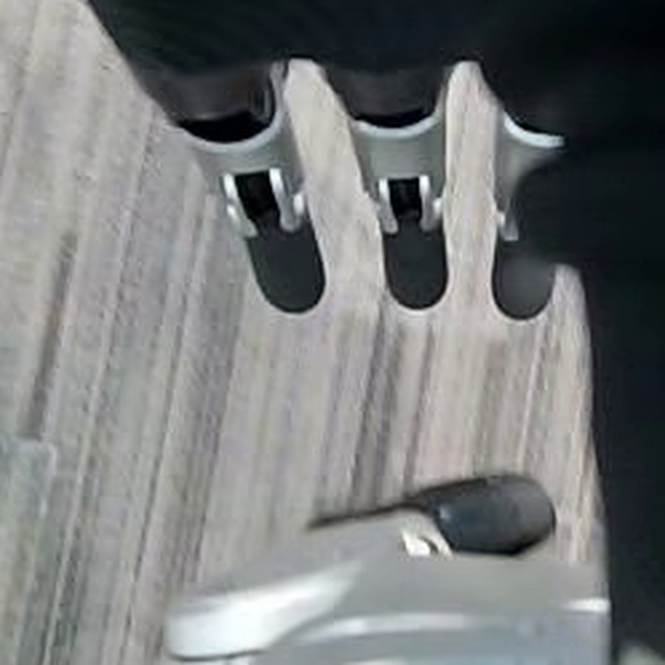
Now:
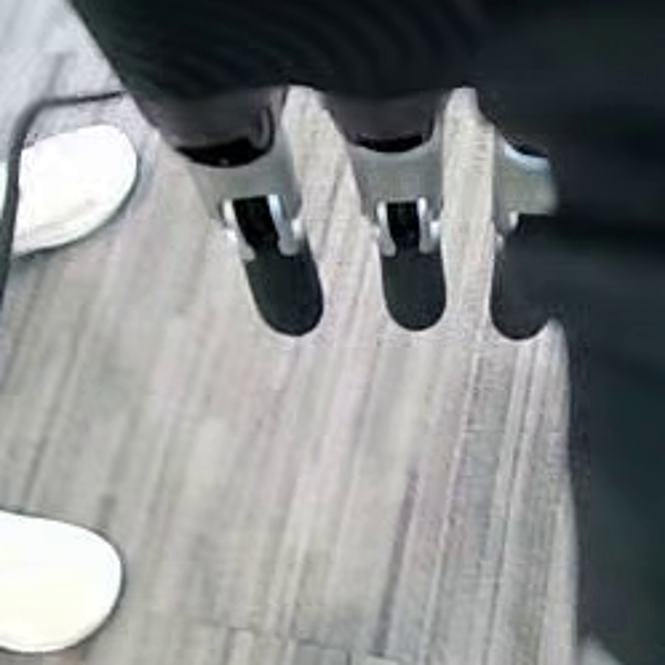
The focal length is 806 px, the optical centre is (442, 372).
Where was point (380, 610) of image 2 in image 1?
[33, 390]
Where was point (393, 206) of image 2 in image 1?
on the gripper
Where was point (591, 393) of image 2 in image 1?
on the gripper
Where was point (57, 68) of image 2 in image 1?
out of view
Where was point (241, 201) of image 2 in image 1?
on the gripper
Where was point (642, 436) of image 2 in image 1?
on the gripper
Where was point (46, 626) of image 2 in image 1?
out of view
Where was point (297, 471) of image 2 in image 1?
out of view
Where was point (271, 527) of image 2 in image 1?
out of view
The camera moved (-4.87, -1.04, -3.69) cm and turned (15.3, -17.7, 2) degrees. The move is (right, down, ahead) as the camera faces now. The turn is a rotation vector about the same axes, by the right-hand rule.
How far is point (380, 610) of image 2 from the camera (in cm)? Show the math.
Same point in image 1: (33, 390)
Lens distortion: small
Without the rotation = (33, 390) rotated by (-15.3, 17.7, -2) degrees = (307, 610)
Disparity in x = 307 − 380 = -73 px
Pixels from centre = 307 − 442 = -135 px
Depth = (focal length × move right − pixels from centre × move ahead) ÷ disparity = (806 × (-4.87) − (-135) × (-3.69)) ÷ (-73) = (-3925.22 − 498.15) ÷ (-73) = -4423.37 ÷ (-73) = 60.6 cm
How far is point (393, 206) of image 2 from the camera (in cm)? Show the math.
Same point in image 1: it moves with the camera, so can't triangulate
Estimated depth ≈ 16.0 cm
